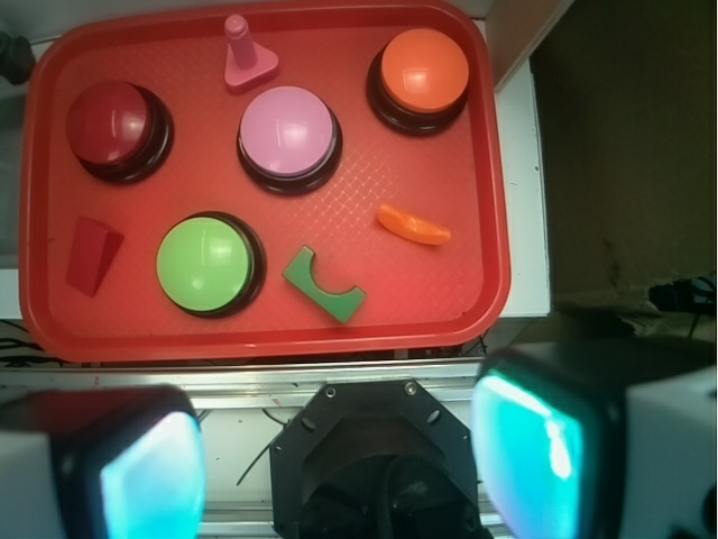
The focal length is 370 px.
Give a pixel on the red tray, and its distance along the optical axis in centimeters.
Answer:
(270, 343), 29.5 centimeters

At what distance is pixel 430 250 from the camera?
0.31m

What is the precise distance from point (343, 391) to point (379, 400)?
1.09 inches

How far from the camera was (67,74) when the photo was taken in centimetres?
32.4

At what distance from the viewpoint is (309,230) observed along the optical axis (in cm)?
31.1

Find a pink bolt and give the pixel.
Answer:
[244, 57]

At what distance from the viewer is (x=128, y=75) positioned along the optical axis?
1.063 ft

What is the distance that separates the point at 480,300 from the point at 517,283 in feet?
0.12

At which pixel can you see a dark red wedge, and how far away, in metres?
(93, 254), 0.300 metres

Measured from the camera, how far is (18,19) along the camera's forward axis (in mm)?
311

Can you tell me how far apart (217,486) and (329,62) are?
14.91 inches

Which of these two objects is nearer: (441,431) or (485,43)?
(441,431)

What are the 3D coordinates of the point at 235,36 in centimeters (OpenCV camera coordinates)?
(-8.2, -18.4, 27.6)

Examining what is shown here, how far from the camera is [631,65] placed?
0.806 ft

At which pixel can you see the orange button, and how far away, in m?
[423, 70], 0.284 m

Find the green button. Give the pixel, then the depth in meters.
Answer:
[203, 264], 0.276 meters

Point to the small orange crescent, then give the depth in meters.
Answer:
(414, 225), 0.290 meters

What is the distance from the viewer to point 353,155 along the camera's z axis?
1.035ft

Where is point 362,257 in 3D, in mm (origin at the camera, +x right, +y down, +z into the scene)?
(18, -14, 311)

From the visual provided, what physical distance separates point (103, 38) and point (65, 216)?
172mm

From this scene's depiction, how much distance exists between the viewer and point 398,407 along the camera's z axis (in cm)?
27.3

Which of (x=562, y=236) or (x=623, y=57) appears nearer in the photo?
(x=623, y=57)
